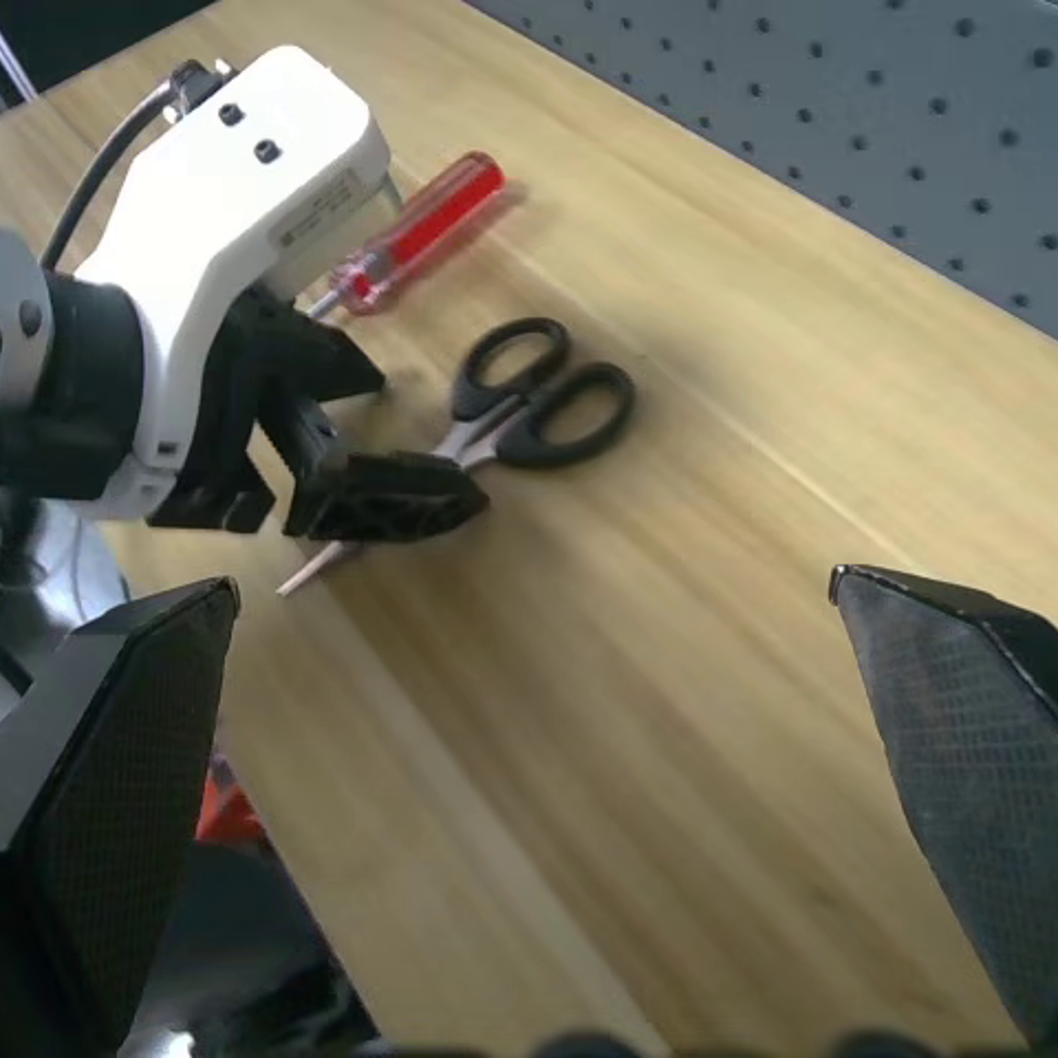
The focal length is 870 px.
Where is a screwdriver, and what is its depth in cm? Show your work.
Pixel: (472, 181)
Edges: (339, 305), (491, 159)
Apparent size = √((491 − 339)² + (305 − 159)²) = 211 px
Real size ≈ 8.7 cm
Depth = focal length × real size / apparent size = 870 × 8.7 / 211 = 35.9 cm
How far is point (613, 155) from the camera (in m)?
0.38
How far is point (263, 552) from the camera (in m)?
0.31
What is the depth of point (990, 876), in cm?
7.5
